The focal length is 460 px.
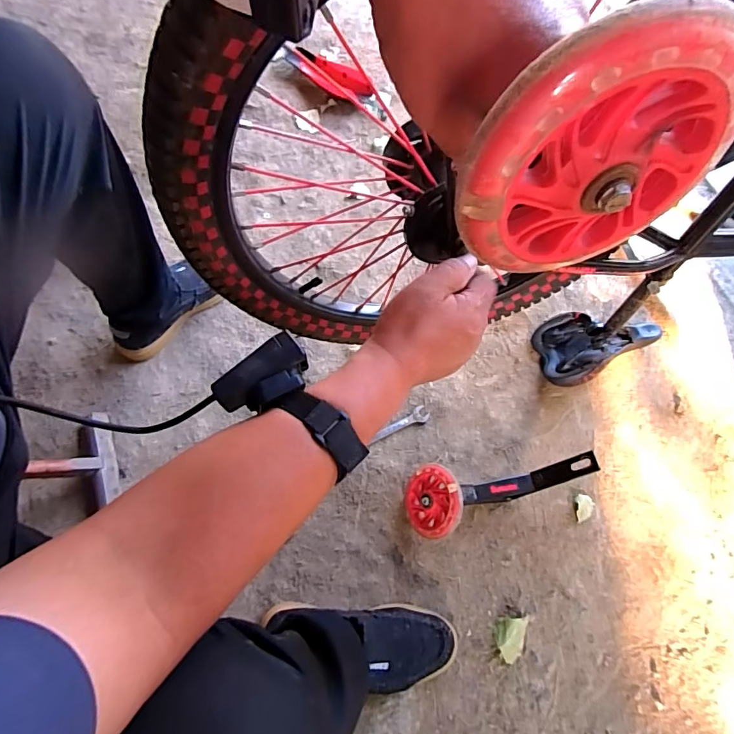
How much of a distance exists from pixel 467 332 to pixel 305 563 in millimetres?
499

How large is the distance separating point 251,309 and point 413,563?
1.532 ft

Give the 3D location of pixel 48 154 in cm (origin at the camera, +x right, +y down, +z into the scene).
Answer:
(-29.3, -19.7, 44.2)

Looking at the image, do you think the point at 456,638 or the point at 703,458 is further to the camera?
the point at 703,458

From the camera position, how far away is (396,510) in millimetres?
742

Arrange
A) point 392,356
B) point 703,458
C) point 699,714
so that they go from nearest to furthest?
point 392,356, point 699,714, point 703,458

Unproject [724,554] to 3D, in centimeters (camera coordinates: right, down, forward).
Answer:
(57.4, 30.1, 70.3)

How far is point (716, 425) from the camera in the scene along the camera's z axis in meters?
0.780

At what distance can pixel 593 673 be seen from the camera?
0.658 meters

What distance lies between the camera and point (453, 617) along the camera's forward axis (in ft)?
2.261

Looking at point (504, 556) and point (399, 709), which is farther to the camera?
point (504, 556)

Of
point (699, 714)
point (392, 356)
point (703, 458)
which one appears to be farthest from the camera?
point (703, 458)

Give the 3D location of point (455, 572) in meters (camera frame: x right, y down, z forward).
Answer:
(0.139, 0.319, 0.707)

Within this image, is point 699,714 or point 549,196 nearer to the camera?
point 549,196

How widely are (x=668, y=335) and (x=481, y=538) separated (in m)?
0.531

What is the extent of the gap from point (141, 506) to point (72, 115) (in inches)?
15.51

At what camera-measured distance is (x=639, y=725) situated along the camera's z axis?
24.85 inches

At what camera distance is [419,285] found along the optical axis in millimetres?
354

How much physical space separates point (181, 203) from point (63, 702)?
320 millimetres

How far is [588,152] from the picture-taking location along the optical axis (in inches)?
6.11

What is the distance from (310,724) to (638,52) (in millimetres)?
323

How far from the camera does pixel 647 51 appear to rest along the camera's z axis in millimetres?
127

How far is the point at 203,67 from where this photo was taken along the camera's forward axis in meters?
0.284
